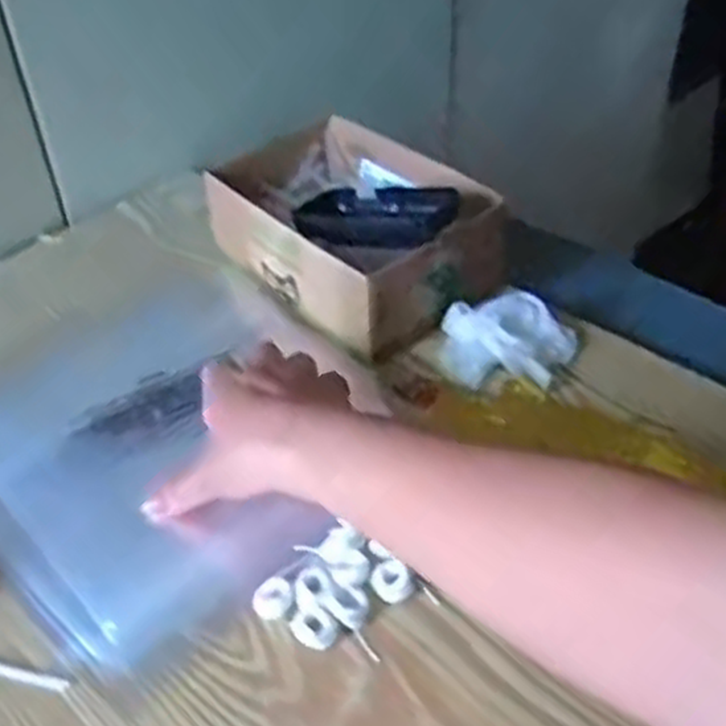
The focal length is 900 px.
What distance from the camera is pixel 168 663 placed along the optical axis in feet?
1.386

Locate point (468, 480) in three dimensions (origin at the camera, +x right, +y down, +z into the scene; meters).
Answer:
(0.040, 0.045, 0.340)

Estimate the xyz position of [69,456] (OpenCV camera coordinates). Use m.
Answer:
(-0.178, 0.057, 0.537)

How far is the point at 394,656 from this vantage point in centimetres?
42.4

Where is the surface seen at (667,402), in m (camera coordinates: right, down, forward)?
(0.181, 0.024, 0.540)

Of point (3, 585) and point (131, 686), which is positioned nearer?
point (131, 686)

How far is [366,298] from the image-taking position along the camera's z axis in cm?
54.9

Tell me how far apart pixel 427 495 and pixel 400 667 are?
11.8 cm

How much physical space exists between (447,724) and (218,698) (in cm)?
10.6

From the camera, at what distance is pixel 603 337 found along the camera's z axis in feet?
1.957

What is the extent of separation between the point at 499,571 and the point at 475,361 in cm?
26.0

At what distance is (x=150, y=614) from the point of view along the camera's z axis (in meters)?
0.444

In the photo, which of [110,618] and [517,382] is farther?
[517,382]

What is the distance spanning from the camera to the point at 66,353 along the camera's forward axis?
607mm

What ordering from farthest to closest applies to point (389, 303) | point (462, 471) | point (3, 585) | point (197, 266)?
point (197, 266) > point (389, 303) > point (3, 585) > point (462, 471)

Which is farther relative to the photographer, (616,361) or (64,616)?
(616,361)

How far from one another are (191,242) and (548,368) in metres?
0.292

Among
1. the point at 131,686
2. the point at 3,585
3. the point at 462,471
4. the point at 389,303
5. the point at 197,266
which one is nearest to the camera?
the point at 462,471

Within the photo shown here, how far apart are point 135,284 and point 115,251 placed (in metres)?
0.057

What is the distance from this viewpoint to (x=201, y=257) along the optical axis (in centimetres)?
66.6

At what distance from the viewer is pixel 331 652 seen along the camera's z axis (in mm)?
426

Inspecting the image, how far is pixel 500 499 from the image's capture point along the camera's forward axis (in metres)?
0.330

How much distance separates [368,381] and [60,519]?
0.203 m
